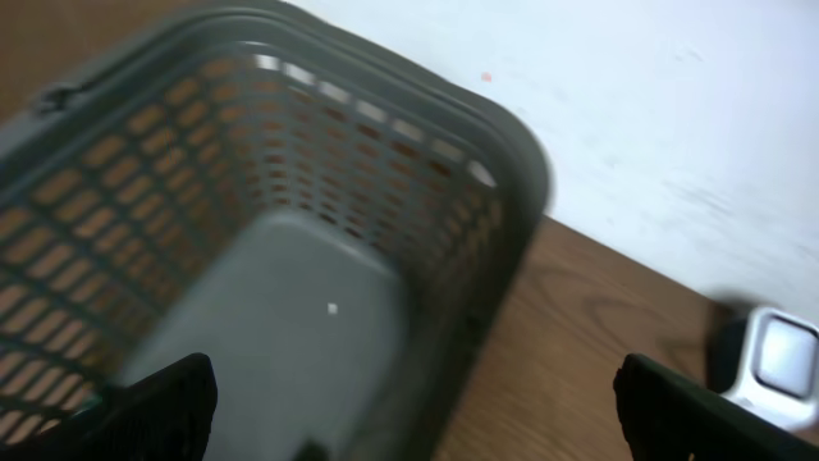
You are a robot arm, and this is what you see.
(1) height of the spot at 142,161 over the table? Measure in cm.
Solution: 21.6 cm
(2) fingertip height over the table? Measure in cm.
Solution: 39.2 cm
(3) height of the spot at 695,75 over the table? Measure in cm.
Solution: 27.8 cm
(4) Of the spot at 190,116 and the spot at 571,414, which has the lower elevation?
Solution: The spot at 571,414
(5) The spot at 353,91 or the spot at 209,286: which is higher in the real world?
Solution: The spot at 353,91
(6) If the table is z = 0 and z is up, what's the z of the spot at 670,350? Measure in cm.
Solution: 0.0 cm
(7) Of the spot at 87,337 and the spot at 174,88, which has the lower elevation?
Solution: The spot at 87,337
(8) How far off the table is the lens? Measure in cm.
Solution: 49.0 cm
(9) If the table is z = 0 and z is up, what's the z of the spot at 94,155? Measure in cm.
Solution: 24.5 cm
